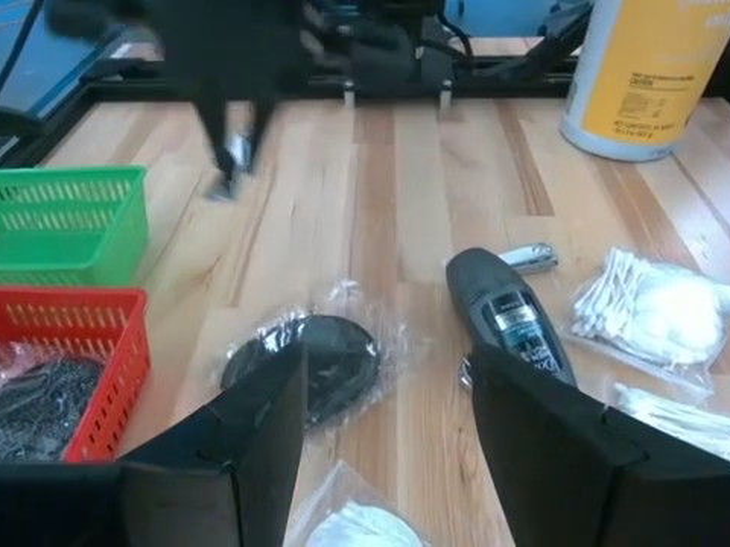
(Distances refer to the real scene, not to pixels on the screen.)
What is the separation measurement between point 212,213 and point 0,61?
3520mm

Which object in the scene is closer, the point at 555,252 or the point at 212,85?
the point at 212,85

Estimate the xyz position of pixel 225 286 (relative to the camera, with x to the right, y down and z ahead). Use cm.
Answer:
(-10.3, 1.0, 36.0)

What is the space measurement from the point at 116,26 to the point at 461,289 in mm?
236

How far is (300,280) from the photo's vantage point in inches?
14.28

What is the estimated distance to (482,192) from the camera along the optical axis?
0.436 meters

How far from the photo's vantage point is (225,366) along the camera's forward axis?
1.006ft

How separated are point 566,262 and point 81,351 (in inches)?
13.29

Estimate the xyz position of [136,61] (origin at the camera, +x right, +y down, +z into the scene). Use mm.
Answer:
(-290, -268, 613)

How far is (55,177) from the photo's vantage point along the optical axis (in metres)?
0.383

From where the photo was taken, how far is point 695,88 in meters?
0.419

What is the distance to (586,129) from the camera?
46.5cm

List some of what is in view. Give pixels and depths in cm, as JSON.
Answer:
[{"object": "red bin", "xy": [14, 379], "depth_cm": 27.0}]

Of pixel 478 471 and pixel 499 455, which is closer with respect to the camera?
pixel 499 455

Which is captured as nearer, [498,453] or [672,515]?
[672,515]

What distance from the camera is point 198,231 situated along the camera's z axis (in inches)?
16.02

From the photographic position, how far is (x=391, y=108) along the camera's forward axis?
0.556 meters
